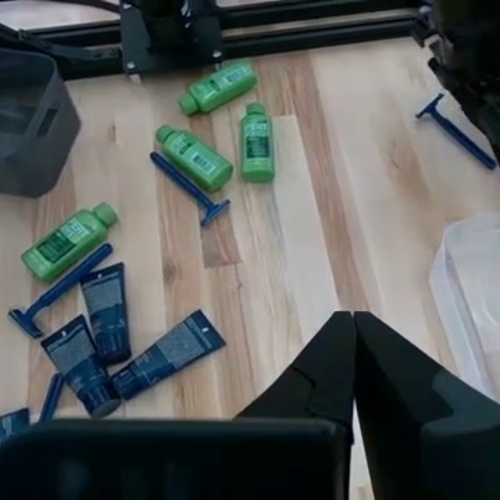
Question: How much jaw opening does the green bottle near x=61, y=249 require?
Answer: 3.9 cm

Question: So how long's the green bottle near x=61, y=249?
Answer: 9.8 cm

Question: Report the depth value at the green bottle near x=61, y=249.
Answer: 45.6 cm

